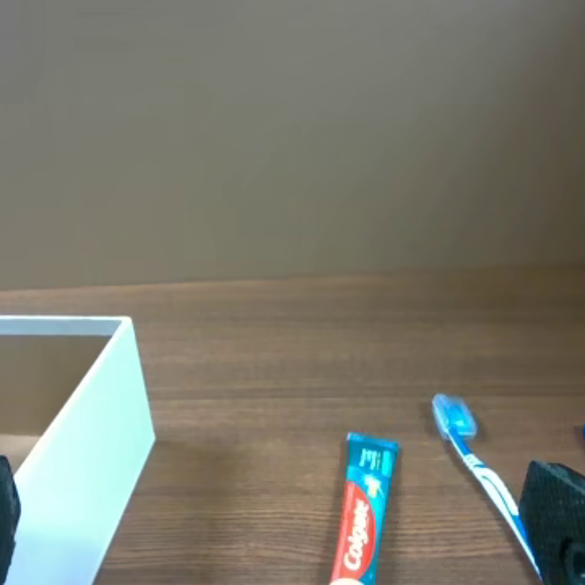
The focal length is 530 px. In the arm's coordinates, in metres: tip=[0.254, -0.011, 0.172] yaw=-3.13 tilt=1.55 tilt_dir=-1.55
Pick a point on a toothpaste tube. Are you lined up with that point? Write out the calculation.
Toothpaste tube: at (372, 452)
Where the gripper would land if lowered straight down: below the picture
Error right in the picture ≈ 0.050 m
Error up in the picture ≈ 0.198 m
Picture right, in the arm's axes = (cos(yaw), sin(yaw)) = (cos(-3.13), sin(-3.13)) = (-1.000, -0.012)
Picture up, in the arm's axes = (-sin(yaw), cos(yaw)) = (0.012, -1.000)
Move = error right × picture right + error up × picture up = 0.050 × (-1.000, -0.012) + 0.198 × (0.012, -1.000) = (-0.048, -0.199) m
Goal = tip + move = (0.254, -0.011) + (-0.048, -0.199) = (0.206, -0.210) m
Distance to move = √((-0.048)² + (-0.199)²) = 0.205 m
Lined up (within 0.02 m)? 0.205 ≥ 0.02, so no
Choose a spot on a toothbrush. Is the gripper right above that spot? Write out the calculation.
Toothbrush: at (455, 421)
Where the gripper would land if lowered straight down: below the picture
Error right in the picture ≈ 0.114 m
Error up in the picture ≈ 0.228 m
Picture right, in the arm's axes = (cos(yaw), sin(yaw)) = (cos(-3.13), sin(-3.13)) = (-1.000, -0.012)
Picture up, in the arm's axes = (-sin(yaw), cos(yaw)) = (0.012, -1.000)
Move = error right × picture right + error up × picture up = 0.114 × (-1.000, -0.012) + 0.228 × (0.012, -1.000) = (-0.111, -0.229) m
Goal = tip + move = (0.254, -0.011) + (-0.111, -0.229) = (0.143, -0.240) m
Distance to move = √((-0.111)² + (-0.229)²) = 0.254 m
Lined up (within 0.02 m)? 0.254 ≥ 0.02, so no
